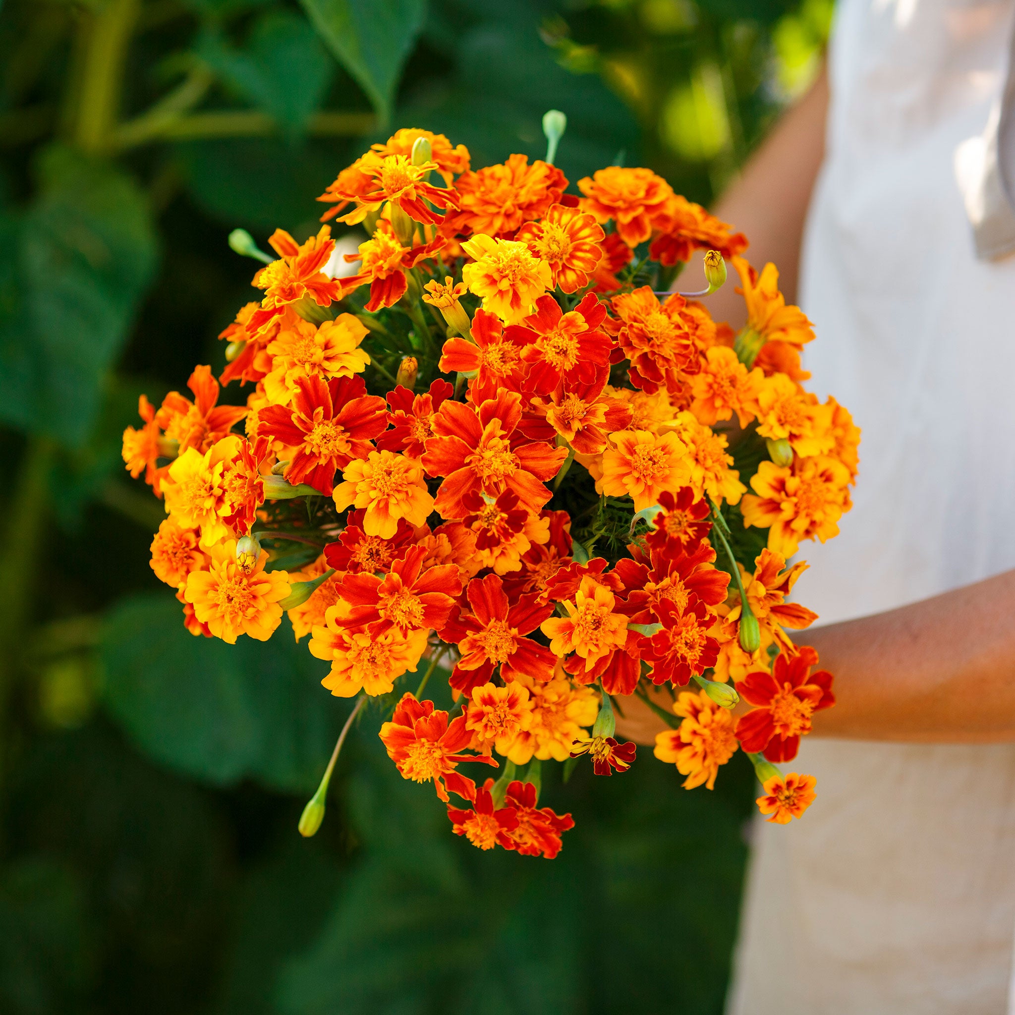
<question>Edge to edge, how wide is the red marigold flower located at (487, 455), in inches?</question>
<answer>1.7 in.</answer>
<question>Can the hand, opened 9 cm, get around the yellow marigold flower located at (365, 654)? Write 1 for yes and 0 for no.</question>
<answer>1</answer>
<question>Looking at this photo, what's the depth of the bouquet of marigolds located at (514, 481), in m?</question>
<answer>0.475 m.</answer>
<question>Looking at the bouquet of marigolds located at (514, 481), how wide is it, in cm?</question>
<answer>25.2 cm.</answer>
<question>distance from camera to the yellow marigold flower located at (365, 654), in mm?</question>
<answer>486 mm.</answer>
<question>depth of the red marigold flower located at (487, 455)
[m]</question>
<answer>0.470 m.</answer>
